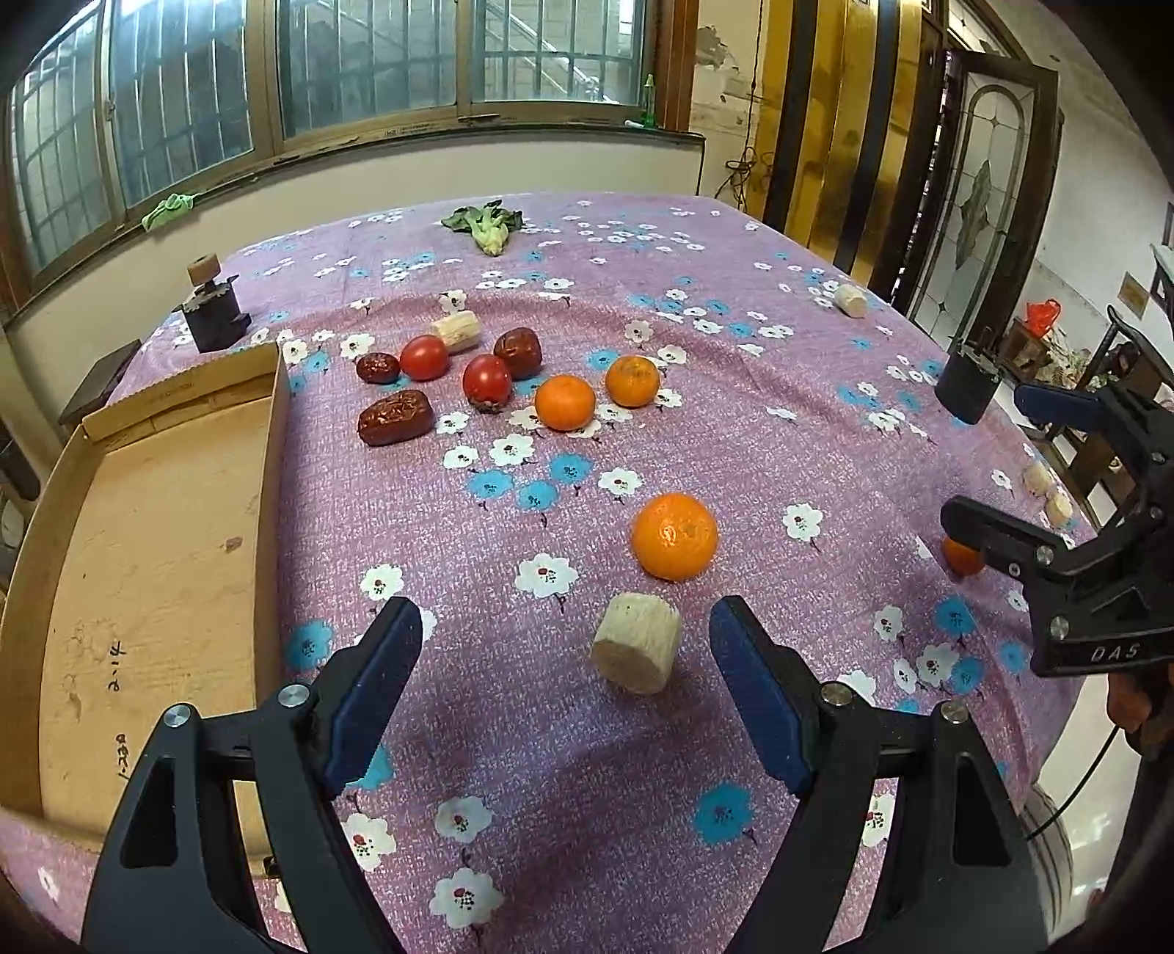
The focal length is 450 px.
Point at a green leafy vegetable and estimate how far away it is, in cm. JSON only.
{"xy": [491, 223], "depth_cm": 46.8}
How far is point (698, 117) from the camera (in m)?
1.102
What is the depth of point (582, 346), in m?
0.317
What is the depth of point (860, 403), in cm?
28.2
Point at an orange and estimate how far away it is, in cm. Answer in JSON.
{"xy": [674, 531], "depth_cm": 17.6}
